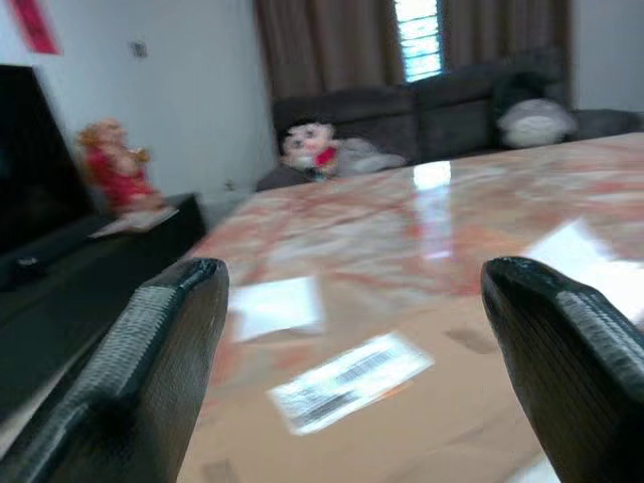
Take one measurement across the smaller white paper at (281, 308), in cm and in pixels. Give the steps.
Physical size ≈ 9.1 cm
Endpoints: (238, 315), (321, 303)
Apparent size = √((321 - 238)² + (315 - 303)²) = 84 px
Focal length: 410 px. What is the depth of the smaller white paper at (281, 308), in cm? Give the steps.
Distance from the camera = focal length · physical size / apparent size = 410 · 9.1 / 84 = 44.4 cm
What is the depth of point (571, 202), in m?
0.57
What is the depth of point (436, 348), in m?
0.31
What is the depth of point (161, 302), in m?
0.07
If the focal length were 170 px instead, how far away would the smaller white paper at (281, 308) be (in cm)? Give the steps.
Distance from the camera = focal length · physical size / apparent size = 170 · 9.1 / 84 = 18.4 cm
